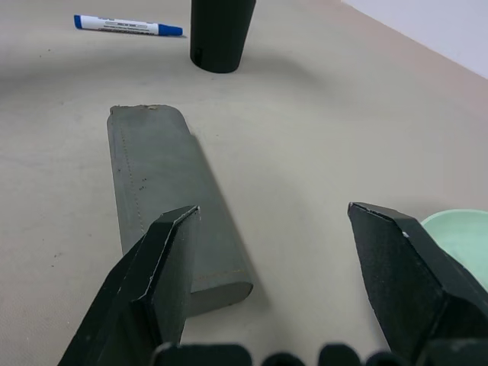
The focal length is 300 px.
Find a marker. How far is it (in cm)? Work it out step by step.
Pixel: (127, 25)
Endpoints: (74, 21), (182, 32)
Apparent size = √((182 − 74)² + (32 − 21)²) = 109 px
Actual size ≈ 12.2 cm
Distance from the camera = focal length × actual size ÷ apparent size = 300 × 12.2 ÷ 109 = 33.6 cm
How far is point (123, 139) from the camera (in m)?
0.193
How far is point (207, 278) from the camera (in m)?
0.138
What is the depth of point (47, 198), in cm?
18.3
